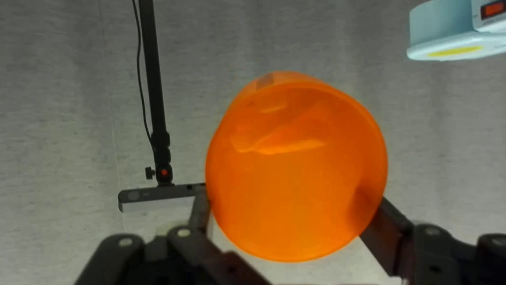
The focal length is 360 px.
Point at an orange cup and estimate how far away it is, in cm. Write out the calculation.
Pixel: (297, 198)
Endpoints: (253, 255), (337, 89)
Span in the image = √((337 − 253)² + (255 − 89)²) = 186 px
True span ≈ 8.3 cm
Depth = focal length × true span / span in the image = 360 × 8.3 / 186 = 16.1 cm
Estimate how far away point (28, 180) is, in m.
0.99
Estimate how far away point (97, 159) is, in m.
1.02
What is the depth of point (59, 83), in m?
0.99
